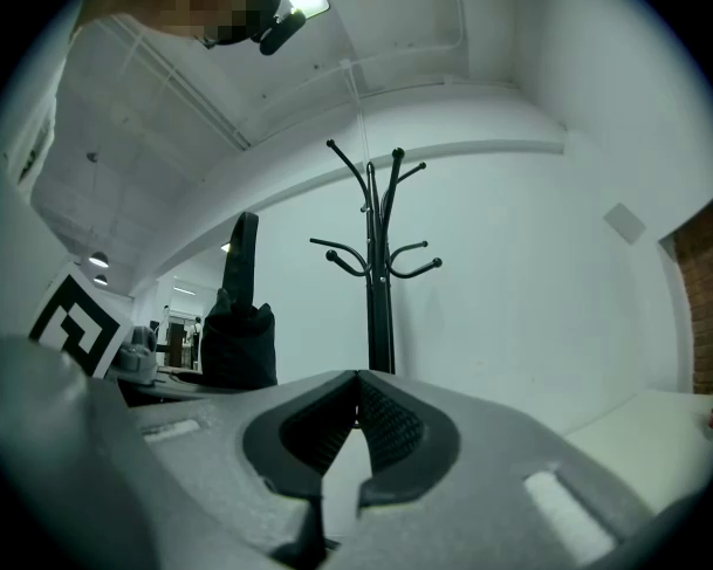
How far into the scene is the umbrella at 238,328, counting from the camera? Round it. 13 centimetres
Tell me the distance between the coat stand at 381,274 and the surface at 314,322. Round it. 51 centimetres
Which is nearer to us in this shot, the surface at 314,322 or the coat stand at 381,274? The coat stand at 381,274
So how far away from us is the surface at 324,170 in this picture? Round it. 103 centimetres
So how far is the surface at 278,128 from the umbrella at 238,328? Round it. 259 centimetres
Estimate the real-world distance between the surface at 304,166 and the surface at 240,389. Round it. 145 centimetres
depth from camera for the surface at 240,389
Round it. 12 centimetres
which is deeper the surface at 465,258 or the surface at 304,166 The surface at 304,166
